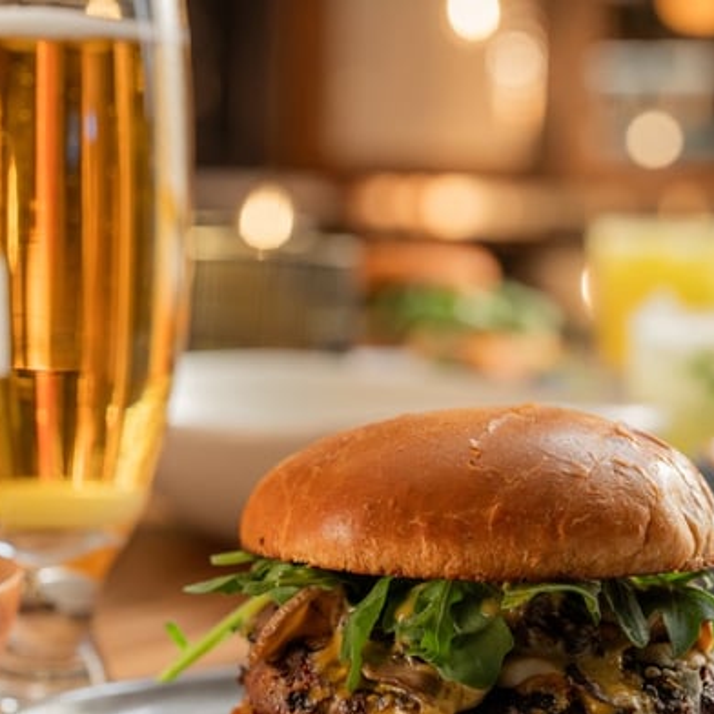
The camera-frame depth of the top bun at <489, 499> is 58.8 cm.
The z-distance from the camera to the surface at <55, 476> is 67.7 cm.
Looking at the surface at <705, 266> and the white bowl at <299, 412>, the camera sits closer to the white bowl at <299, 412>.
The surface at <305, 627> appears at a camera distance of 63.2 cm.
